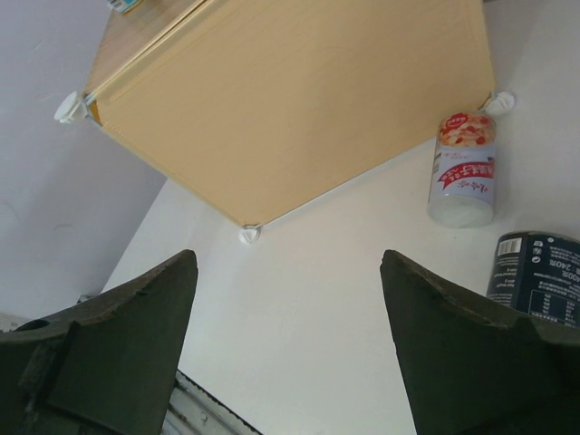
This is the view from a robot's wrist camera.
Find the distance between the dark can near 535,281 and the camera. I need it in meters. Roughly 0.282 m from the viewpoint.
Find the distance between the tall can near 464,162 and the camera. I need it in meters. Roughly 0.375 m from the viewpoint.
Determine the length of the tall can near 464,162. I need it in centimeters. About 13.2 cm, I think.
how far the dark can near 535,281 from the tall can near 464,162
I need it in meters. Just about 0.144 m.
